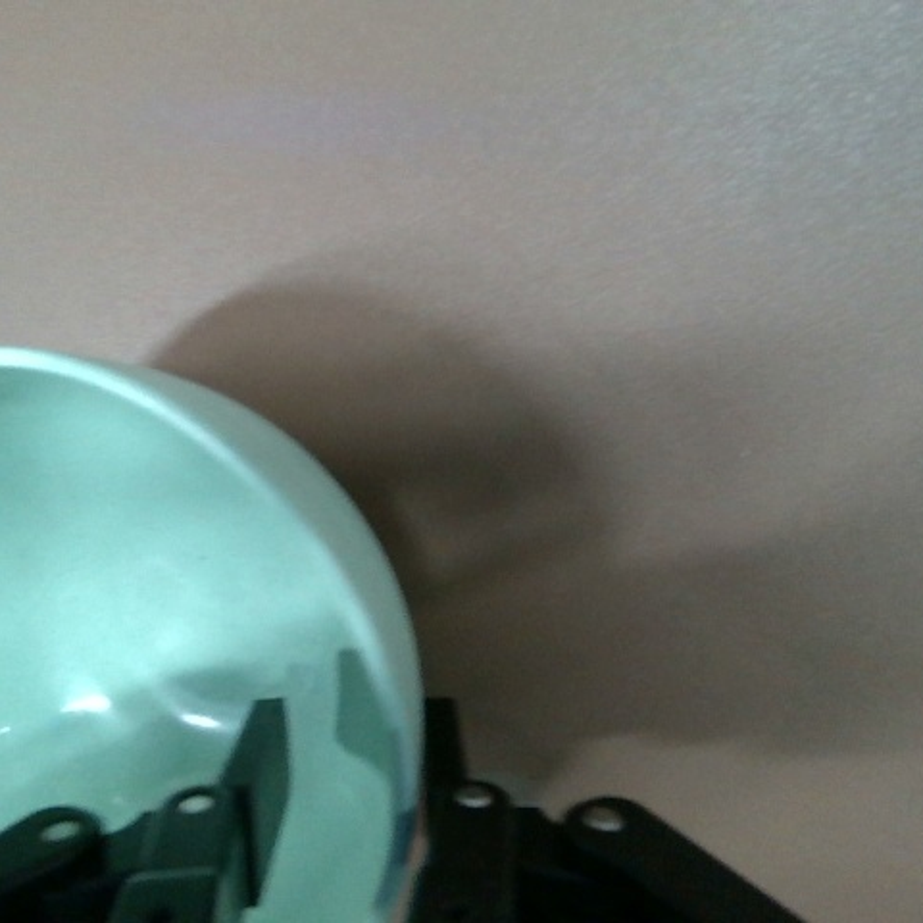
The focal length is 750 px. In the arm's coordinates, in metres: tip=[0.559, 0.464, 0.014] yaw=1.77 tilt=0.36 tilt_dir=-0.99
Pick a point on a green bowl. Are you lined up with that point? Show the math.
Green bowl: pixel (58, 562)
Spot straight below the gripper: (353, 735)
Error right in the image ≈ -0.075 m
Error up in the image ≈ 0.032 m
Image right, in the arm's axes = (cos(yaw), sin(yaw)) = (cos(1.77), sin(1.77)) = (-0.198, 0.980)
Image up, in the arm's axes = (-sin(yaw), cos(yaw)) = (-0.980, -0.198)
Move = error right × image right + error up × image up = -0.075 × (-0.198, 0.980) + 0.032 × (-0.980, -0.198) = (-0.017, -0.080) m
Goal = tip + move = (0.559, 0.464) + (-0.017, -0.080) = (0.542, 0.384) m
Distance to move = √((-0.017)² + (-0.080)²) = 0.082 m
Lined up (within 0.02 m)? 0.082 ≥ 0.02, so no
